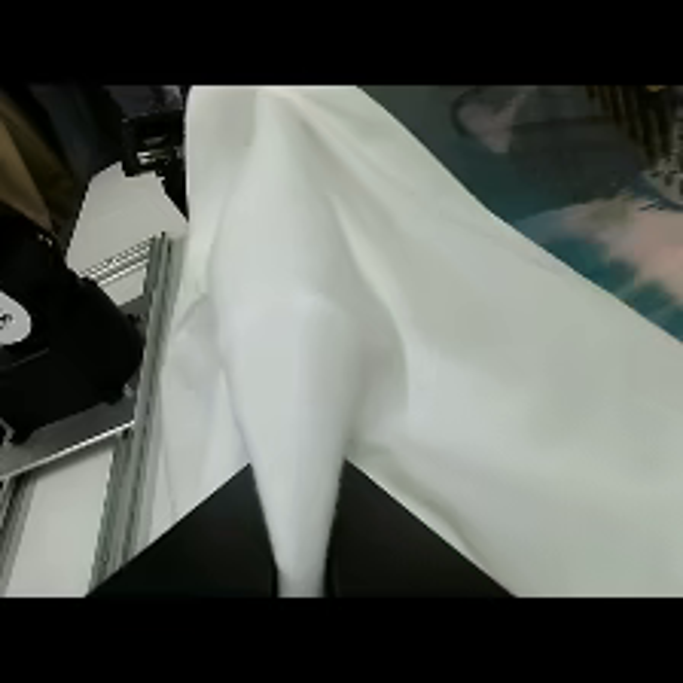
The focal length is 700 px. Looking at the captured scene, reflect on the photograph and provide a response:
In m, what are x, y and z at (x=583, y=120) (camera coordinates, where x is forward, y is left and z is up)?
(0.599, -0.246, 0.221)

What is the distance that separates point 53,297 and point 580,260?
16.25 inches

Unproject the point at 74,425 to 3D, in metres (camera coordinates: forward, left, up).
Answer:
(0.612, 0.193, -0.040)

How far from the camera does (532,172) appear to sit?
596mm

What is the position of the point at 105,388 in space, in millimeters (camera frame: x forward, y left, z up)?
(613, 167, -8)

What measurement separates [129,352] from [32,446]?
11.9cm

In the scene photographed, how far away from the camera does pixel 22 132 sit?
1.505m

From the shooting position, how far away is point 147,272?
2.519ft

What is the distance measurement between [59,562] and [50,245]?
257 mm

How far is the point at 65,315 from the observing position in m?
0.587

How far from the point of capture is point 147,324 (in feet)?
2.260

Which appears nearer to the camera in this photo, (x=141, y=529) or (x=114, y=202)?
(x=141, y=529)

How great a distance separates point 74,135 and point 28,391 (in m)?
1.000

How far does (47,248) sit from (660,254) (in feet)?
1.504

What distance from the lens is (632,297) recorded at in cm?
45.9

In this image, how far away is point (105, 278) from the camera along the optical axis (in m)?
0.836

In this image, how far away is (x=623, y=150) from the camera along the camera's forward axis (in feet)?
1.797

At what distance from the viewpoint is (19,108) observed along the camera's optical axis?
149.1cm

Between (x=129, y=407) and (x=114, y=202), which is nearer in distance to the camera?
(x=129, y=407)

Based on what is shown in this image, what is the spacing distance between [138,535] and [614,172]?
0.445 meters

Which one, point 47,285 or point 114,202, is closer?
point 47,285
